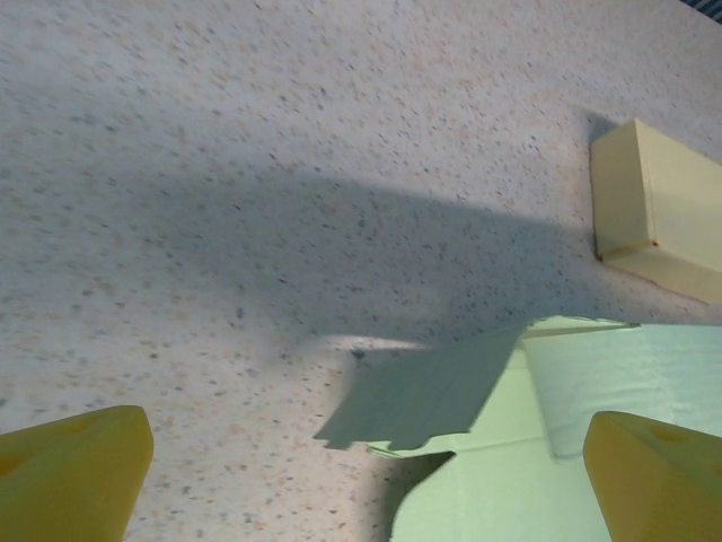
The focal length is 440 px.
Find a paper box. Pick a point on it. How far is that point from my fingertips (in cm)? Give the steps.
Where the fingertips would meet: pixel (366, 431), depth ≈ 9.3 cm
Paper box: pixel (658, 191), depth ≈ 31.2 cm
Forward = object depth − fingertip depth = 31.2 − 9.3 = 21.9 cm
Right of the fingertips ≈ 21.2 cm
Down from the fingertips ≈ -9.1 cm
Distance = √(forward² + right² + down²) = √(21.9² + 21.2² + (-9.1)²) = 31.8 cm
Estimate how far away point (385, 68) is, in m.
0.29
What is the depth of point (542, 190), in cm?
32.3
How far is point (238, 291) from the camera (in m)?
0.21
